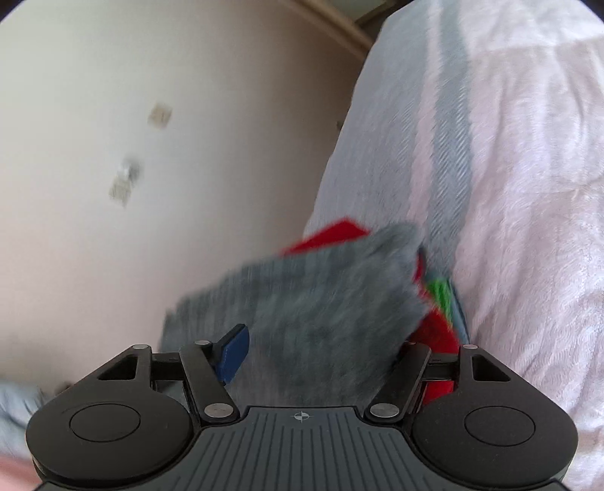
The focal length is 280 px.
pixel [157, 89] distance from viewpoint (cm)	90
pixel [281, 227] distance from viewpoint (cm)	133
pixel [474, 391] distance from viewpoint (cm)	6
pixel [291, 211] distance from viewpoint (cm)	135
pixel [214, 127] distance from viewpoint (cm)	107
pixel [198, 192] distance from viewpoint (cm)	109
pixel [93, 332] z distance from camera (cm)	90
